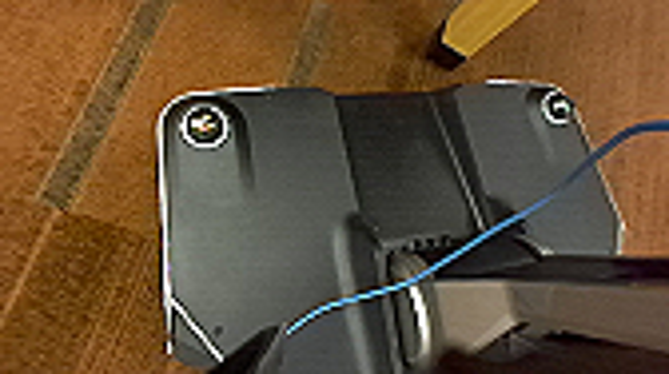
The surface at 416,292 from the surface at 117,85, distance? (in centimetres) 67.7 centimeters
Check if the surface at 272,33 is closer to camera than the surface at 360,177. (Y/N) N
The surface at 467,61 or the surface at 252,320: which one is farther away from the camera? The surface at 467,61
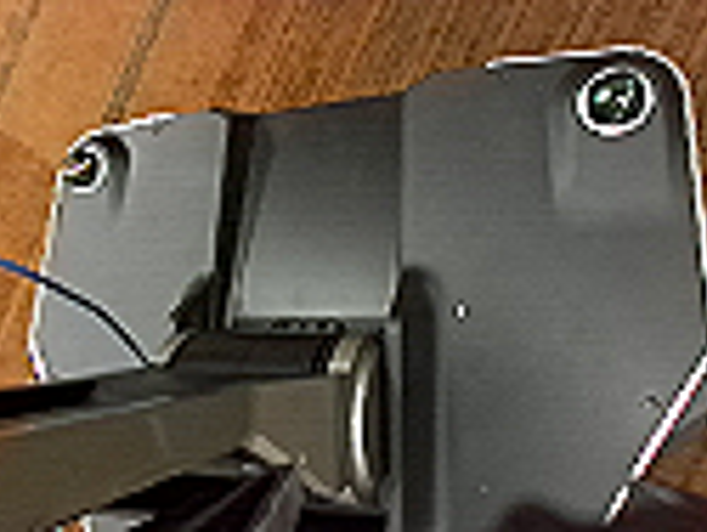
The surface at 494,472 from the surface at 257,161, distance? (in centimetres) 37.4 centimeters
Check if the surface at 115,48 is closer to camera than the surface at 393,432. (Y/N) N
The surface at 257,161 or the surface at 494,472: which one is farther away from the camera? The surface at 257,161
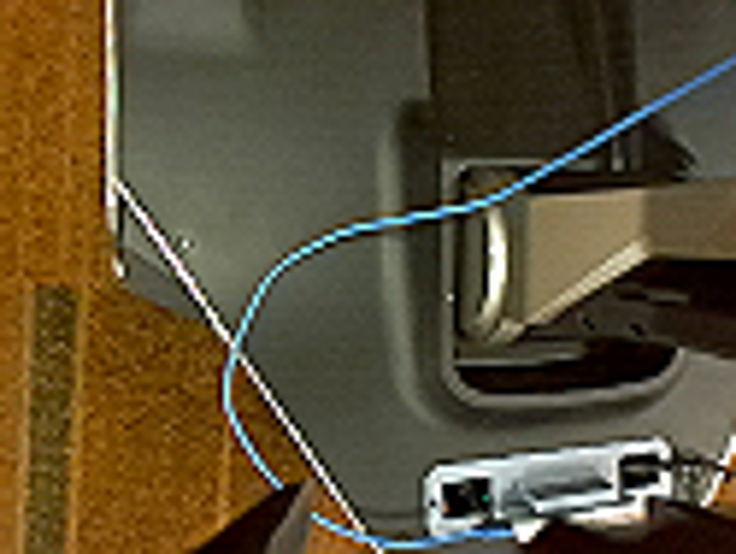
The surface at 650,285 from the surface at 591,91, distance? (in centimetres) 26.5 centimeters
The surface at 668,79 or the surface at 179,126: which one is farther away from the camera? The surface at 668,79
